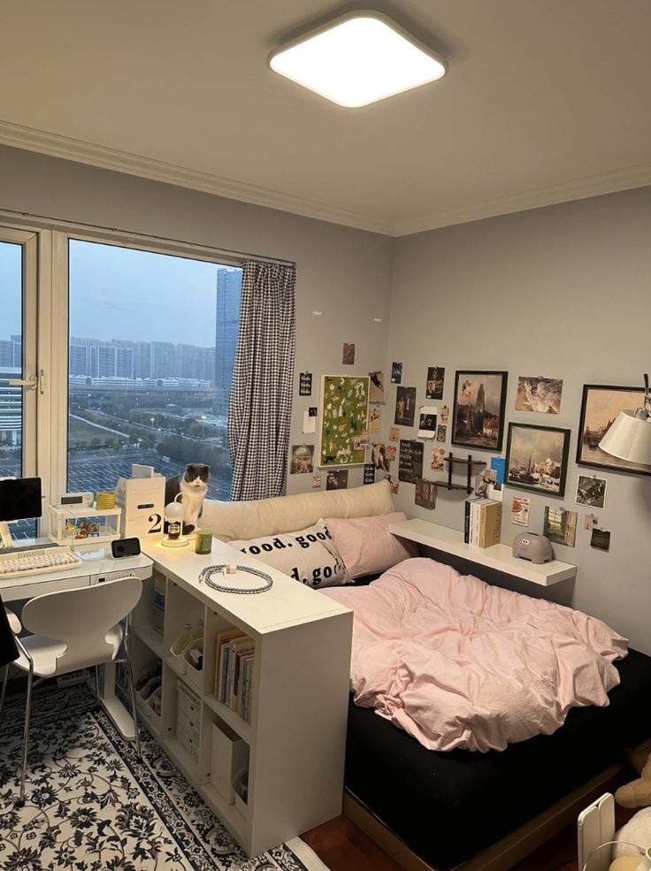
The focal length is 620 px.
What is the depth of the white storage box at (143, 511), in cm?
295.7
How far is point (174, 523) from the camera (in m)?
2.924
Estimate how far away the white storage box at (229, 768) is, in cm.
224.8
